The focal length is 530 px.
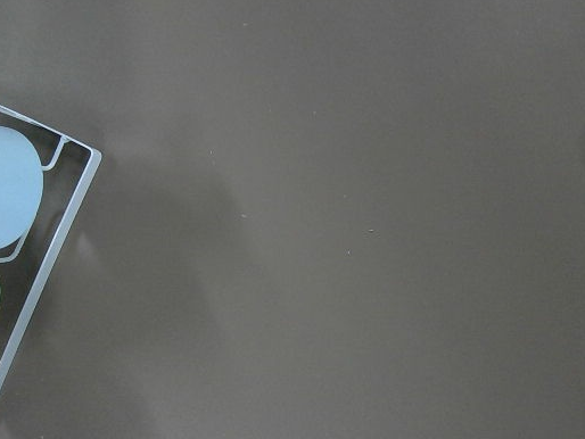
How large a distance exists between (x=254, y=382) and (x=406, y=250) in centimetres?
14.1

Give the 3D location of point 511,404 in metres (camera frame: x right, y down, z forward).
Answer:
(0.146, 0.123, 0.352)

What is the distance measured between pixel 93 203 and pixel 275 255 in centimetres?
14.1

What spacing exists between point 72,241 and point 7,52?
0.154 metres

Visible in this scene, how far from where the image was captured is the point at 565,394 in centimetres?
34.9

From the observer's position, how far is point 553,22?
36.2cm

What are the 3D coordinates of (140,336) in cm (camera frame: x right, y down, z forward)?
(-11.0, 8.5, 38.0)

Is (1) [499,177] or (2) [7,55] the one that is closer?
(1) [499,177]

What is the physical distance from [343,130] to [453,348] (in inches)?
6.58

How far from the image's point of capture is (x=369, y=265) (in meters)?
0.366

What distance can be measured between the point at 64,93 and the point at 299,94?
177 millimetres

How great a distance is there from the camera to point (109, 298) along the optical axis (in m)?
0.384

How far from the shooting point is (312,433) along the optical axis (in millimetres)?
364

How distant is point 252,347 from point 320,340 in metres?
0.049

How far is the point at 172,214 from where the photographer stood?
38.2 cm

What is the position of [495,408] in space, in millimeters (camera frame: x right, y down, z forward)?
(135, 126, 353)

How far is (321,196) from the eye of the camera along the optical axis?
372 millimetres

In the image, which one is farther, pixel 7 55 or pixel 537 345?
pixel 7 55

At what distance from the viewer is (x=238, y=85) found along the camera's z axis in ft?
1.254

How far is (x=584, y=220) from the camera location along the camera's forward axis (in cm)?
35.3
